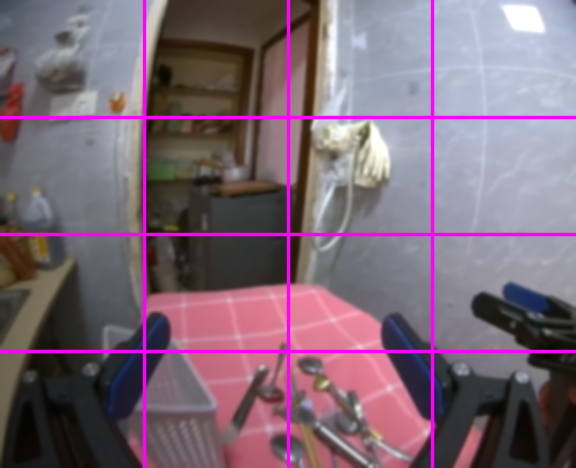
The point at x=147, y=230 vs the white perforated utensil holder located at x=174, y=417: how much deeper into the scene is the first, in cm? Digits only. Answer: 164.8
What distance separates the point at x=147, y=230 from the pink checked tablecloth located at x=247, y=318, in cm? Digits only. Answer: 164.4
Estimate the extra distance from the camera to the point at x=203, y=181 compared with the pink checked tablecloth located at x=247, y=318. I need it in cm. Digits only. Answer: 141.9
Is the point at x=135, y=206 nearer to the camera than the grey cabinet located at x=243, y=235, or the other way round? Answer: point at x=135, y=206
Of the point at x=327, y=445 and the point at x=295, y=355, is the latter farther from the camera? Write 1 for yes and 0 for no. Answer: 1
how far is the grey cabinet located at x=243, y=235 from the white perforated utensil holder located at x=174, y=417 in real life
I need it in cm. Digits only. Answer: 122.8
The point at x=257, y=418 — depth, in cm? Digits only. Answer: 28.2
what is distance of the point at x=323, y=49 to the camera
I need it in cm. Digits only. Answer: 90.0
